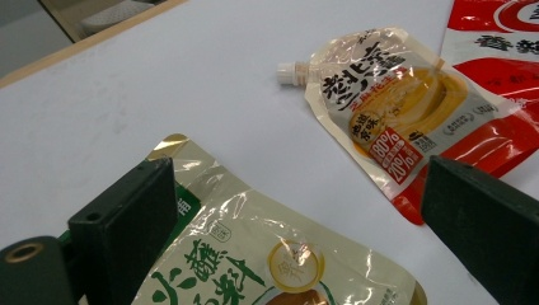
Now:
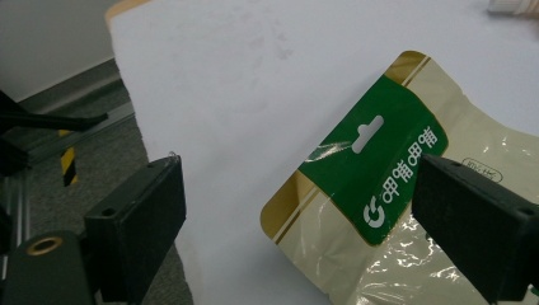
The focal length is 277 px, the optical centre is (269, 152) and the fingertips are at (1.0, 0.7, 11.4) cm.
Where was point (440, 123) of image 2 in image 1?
[194, 194]
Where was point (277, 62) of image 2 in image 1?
[111, 137]
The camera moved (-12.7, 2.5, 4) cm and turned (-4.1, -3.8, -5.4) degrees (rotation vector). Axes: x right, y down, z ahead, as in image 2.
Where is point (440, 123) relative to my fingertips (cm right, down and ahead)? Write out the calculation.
In image 1: (194, 194)
Lens distortion: small
Without the rotation = (194, 194) rotated by (4.1, 3.8, 5.4) degrees = (211, 167)
Disparity in x = 211 − 440 = -229 px
Pixels from centre = 211 − 269 = -58 px
Depth = (focal length × move right − pixels from centre × move ahead) / disparity = (277 × (-12.7) − (-58) × 4) / (-229) = (-3517.9 − (-232)) / (-229) = -3285.9 / (-229) = 14.3 cm
Right of the camera = (x − centre x) × depth / focal length = (440 − 269) × 14.3 / 277 = 8.8 cm
Down from the camera = (y − centre y) × depth / focal length = (123 − 152) × 14.3 / 277 = -1.5 cm
Offset = (right, down, depth) − fingertips = (8.8, -1.5, 14.3) − (1.0, 0.7, 11.4) = (7.8, -2.2, 2.9) cm
Would the fingertips close on that exact spot? no
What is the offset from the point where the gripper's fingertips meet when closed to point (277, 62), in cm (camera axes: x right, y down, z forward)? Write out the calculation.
In image 1: (111, 137)
Lens distortion: small
Without the rotation = (111, 137) rotated by (4.1, 3.8, 5.4) degrees = (136, 104)
Disparity in x = 136 − 277 = -141 px
Pixels from centre = 136 − 269 = -133 px
Depth = (focal length × move right − pixels from centre × move ahead) / disparity = (277 × (-12.7) − (-133) × 4) / (-141) = (-3517.9 − (-532)) / (-141) = -2985.9 / (-141) = 21.2 cm
Right of the camera = (x − centre x) × depth / focal length = (277 − 269) × 21.2 / 277 = 0.6 cm
Down from the camera = (y − centre y) × depth / focal length = (62 − 152) × 21.2 / 277 = -6.9 cm
Offset = (right, down, depth) − fingertips = (0.6, -6.9, 21.2) − (1.0, 0.7, 11.4) = (-0.4, -7.6, 9.8) cm
Would the fingertips close on that exact spot? no
